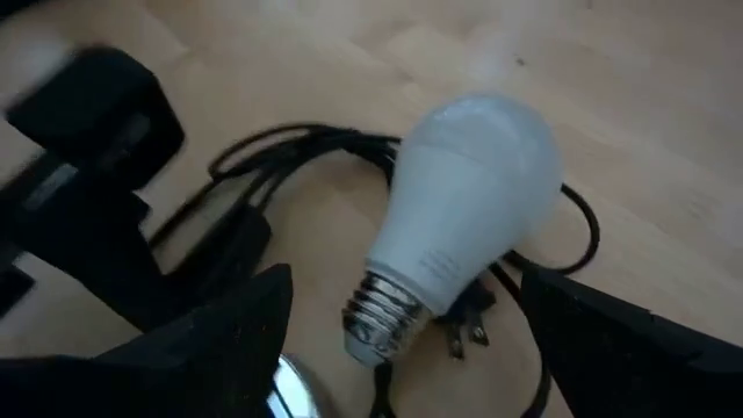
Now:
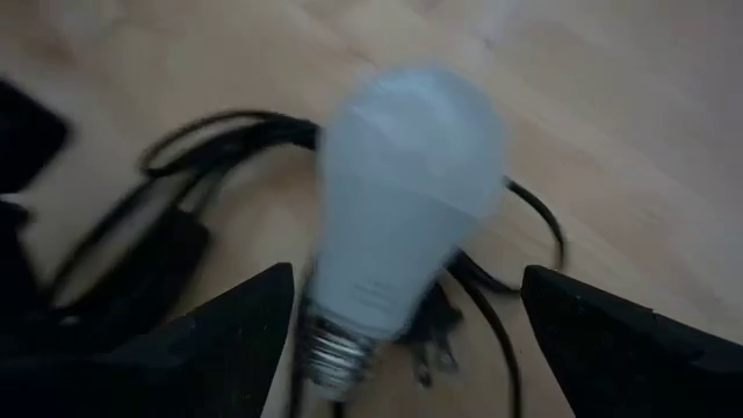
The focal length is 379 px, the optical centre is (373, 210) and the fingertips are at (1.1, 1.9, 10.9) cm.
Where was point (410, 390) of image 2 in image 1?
[444, 364]
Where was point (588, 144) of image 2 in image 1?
[621, 145]
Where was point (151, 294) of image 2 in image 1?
[232, 275]
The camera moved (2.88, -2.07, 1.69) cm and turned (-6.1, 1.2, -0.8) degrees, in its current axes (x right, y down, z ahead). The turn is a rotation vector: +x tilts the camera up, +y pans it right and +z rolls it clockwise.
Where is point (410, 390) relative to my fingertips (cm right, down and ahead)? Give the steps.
Same point in image 1: (444, 364)
Lens distortion: small
Without the rotation = (444, 364) rotated by (6.1, -1.2, 0.8) degrees = (432, 319)
Shift in y = 319 - 390 = -71 px
Pixels from centre = 319 - 210 = 109 px
Depth = (focal length · move down - pixels from centre · move ahead) / shift = (379 · (-2.07) - 109 · 1.69) / (-71) = (-784.53 - 184.21) / (-71) = -968.74 / (-71) = 13.6 cm
Right of the camera = (x - centre x) · depth / focal length = (410 - 373) · 13.6 / 379 = 1.3 cm
Down from the camera = (y - centre y) · depth / focal length = (390 - 210) · 13.6 / 379 = 6.5 cm
From the fingertips = (right, down, depth) - fingertips = (1.3, 6.5, 13.6) - (1.1, 1.9, 10.9) = (0.2, 4.6, 2.7) cm
If I closed now, would that point be between the fingertips? no
